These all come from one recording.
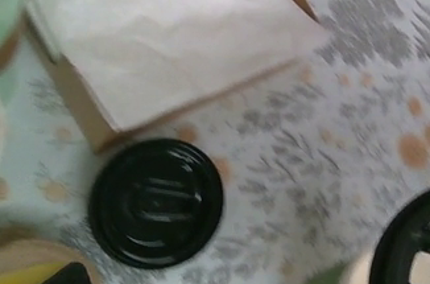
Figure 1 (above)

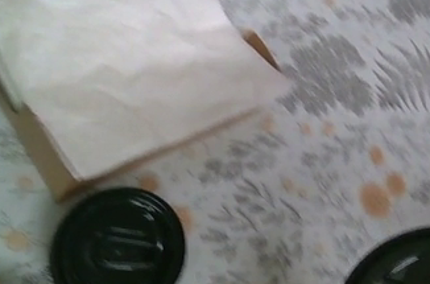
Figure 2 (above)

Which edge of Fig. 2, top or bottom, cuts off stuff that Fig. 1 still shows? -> bottom
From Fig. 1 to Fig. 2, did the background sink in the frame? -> yes
